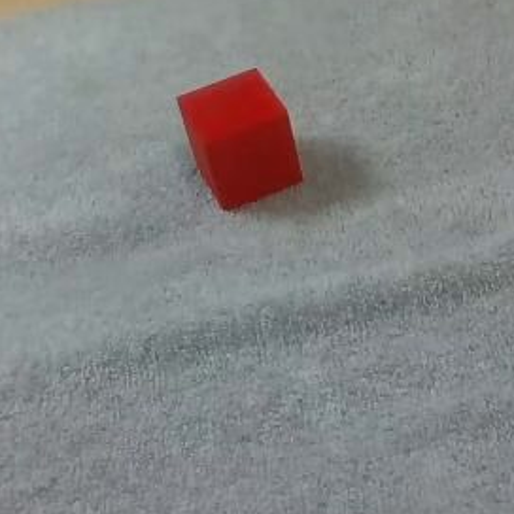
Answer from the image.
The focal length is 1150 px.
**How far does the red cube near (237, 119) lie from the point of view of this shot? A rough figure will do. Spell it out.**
forty-seven centimetres

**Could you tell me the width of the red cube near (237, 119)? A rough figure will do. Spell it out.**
four centimetres

